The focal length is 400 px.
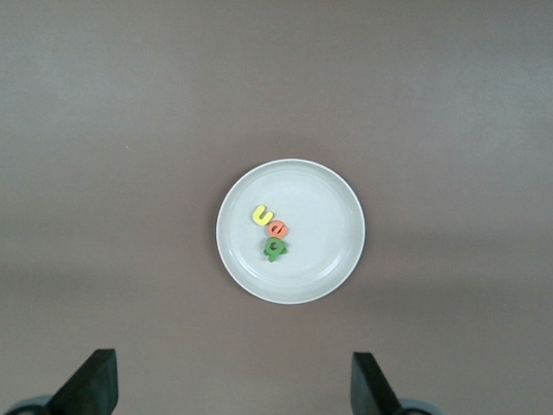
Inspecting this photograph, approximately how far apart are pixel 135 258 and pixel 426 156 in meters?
0.426

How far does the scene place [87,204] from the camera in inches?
21.30

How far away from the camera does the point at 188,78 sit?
1.699ft

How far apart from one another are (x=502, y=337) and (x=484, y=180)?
235mm

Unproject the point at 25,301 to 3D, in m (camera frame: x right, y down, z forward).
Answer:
(-0.366, 0.137, 0.562)

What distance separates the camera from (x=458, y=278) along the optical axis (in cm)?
57.1

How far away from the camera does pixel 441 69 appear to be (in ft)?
1.721

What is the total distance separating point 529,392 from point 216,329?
0.480 meters

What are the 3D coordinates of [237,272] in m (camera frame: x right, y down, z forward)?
(-0.054, 0.089, 0.544)

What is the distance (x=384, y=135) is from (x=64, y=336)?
54.1 centimetres

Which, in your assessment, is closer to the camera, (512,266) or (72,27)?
(72,27)

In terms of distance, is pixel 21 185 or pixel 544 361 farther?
pixel 544 361

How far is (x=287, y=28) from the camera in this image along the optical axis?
51.1cm

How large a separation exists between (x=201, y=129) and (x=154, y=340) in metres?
0.314

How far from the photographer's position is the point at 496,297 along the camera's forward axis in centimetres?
57.7

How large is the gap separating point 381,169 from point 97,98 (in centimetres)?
39.0

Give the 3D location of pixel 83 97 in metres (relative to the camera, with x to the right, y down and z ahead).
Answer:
(-0.254, -0.145, 0.518)

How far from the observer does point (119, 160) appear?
1.748 ft

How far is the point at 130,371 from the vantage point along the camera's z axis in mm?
584

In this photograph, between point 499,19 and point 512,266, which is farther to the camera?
point 512,266

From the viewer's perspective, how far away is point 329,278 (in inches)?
21.81
